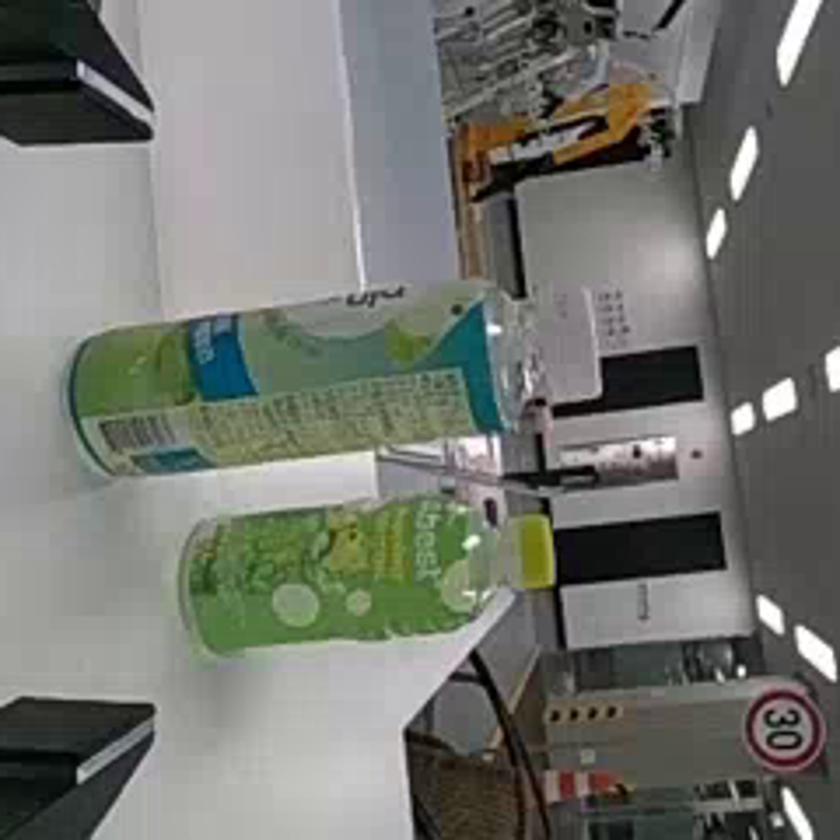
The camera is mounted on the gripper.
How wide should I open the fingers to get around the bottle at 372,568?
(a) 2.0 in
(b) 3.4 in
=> a
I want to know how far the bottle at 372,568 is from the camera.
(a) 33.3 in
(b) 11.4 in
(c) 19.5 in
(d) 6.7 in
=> b
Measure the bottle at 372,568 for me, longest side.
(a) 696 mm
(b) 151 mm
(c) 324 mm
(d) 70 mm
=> b
